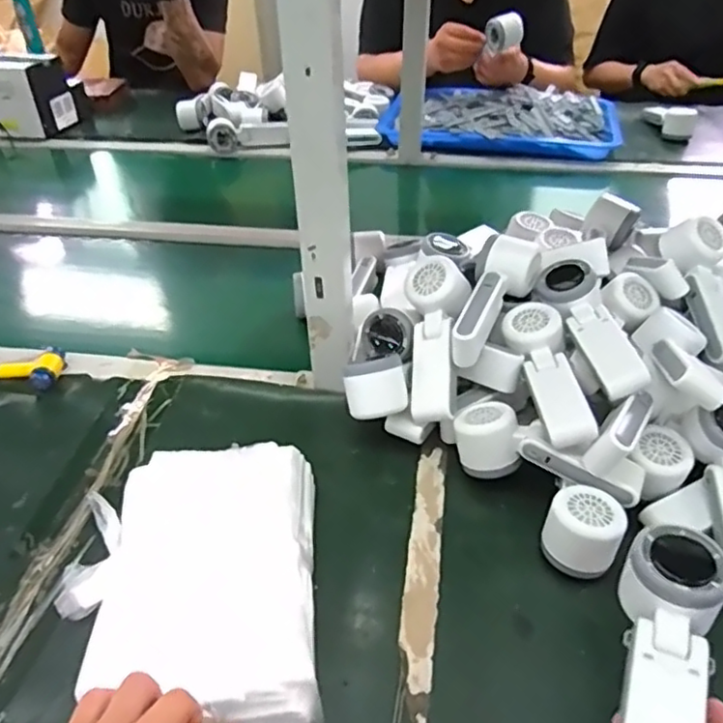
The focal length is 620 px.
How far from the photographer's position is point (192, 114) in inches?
52.99

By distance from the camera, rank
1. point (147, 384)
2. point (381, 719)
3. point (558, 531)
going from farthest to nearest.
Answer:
point (147, 384)
point (558, 531)
point (381, 719)

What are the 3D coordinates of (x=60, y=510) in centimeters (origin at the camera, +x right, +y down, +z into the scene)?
(-28.0, 13.9, 57.6)

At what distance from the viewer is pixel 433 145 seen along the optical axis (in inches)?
48.51

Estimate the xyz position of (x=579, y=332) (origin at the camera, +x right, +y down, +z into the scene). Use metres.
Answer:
(0.208, -0.028, 0.593)

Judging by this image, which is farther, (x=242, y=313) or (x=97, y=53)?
(x=242, y=313)

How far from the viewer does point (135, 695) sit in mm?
366

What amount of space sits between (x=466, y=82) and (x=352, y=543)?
1244 mm

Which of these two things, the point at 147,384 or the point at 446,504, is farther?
the point at 147,384

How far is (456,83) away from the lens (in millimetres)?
1439

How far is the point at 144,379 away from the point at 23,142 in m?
0.923

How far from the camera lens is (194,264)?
2367mm

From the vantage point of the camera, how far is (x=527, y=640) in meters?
0.481

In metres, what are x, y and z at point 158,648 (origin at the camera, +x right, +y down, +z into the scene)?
(-0.141, 0.198, 0.429)

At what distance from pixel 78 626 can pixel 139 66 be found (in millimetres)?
1640

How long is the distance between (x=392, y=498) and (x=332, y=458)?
2.90 inches

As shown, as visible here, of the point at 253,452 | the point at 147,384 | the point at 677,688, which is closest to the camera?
the point at 677,688

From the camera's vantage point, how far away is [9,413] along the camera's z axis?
0.676 metres

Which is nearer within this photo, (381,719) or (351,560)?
(381,719)

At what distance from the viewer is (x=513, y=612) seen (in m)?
0.497

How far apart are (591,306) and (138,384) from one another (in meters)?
0.495

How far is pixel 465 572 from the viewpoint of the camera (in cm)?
52.1

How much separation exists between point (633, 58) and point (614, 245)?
45.96 inches
